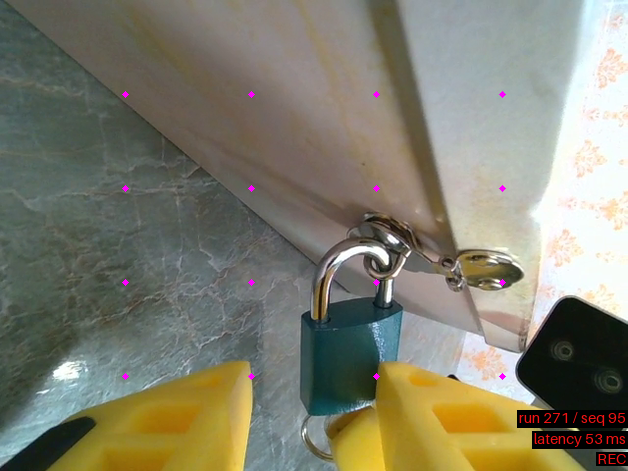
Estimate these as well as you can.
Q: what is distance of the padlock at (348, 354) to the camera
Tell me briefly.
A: 0.094 m from the camera.
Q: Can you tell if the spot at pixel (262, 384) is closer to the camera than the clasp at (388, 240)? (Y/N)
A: N
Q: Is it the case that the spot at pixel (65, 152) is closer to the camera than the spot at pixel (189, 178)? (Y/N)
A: Y
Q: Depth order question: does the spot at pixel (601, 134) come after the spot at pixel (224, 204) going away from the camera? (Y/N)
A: Y
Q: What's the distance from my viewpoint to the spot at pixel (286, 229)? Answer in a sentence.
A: It's about 0.134 m away.
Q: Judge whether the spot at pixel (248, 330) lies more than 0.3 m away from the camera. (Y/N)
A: N
